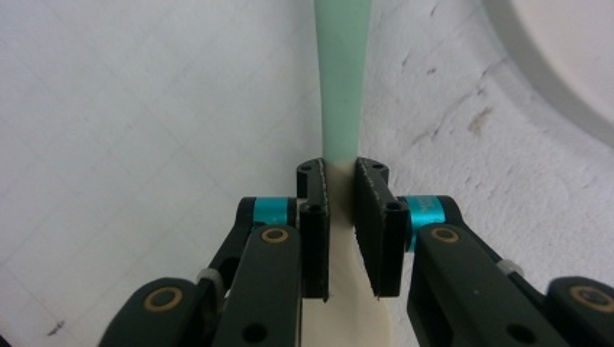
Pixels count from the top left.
### distance from camera to the spatula at (341, 94)?
A: 4.5 cm
B: 9.3 cm
B

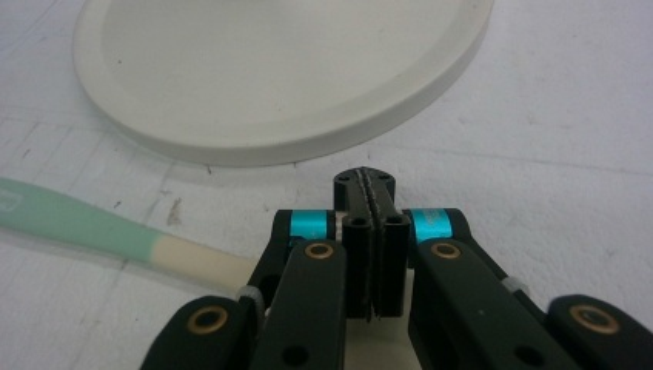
### distance from camera to the spot at pixel (398, 339)?
A: 4.8 cm
B: 15.0 cm
C: 8.5 cm
C

